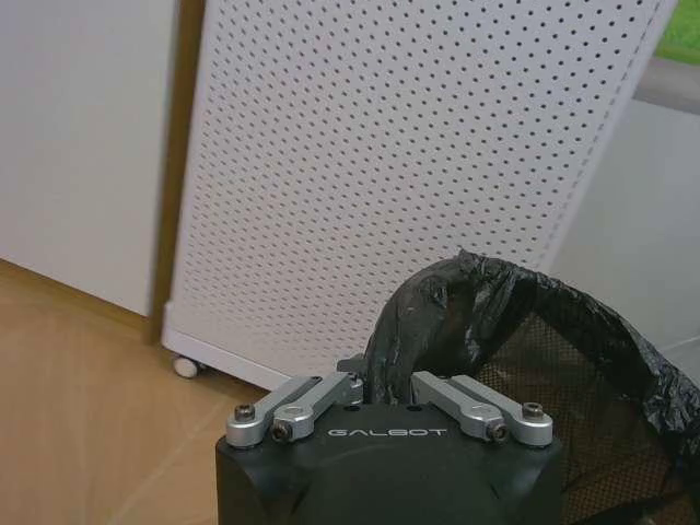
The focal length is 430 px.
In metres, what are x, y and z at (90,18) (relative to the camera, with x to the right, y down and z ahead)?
(-0.406, -0.392, 0.668)

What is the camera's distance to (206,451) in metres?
0.662

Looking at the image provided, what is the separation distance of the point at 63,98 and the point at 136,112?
0.144 meters

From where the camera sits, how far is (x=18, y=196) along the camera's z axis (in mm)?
817

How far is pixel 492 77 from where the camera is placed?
1.708ft

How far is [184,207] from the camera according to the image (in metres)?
0.710

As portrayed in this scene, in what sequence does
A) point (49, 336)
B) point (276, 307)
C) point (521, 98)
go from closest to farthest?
point (521, 98), point (276, 307), point (49, 336)

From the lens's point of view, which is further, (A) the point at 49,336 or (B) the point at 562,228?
(A) the point at 49,336

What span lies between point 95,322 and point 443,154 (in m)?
0.773

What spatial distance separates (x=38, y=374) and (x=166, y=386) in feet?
0.671

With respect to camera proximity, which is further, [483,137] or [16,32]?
[16,32]

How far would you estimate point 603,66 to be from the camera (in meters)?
0.489

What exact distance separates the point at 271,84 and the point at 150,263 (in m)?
0.401

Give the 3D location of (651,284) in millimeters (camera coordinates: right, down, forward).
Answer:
(701, 39, 993)

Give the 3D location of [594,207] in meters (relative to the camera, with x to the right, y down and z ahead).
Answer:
(0.555, -0.139, 0.971)

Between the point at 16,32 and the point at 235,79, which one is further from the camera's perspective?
the point at 16,32

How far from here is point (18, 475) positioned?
56.1 centimetres

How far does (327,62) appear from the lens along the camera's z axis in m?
0.566

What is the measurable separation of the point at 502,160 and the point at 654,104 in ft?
1.930

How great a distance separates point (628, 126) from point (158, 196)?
0.953 metres

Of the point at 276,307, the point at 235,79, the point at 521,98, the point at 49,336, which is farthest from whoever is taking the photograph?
the point at 49,336

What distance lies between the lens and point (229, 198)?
66.8 cm

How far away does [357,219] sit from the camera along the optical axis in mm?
621
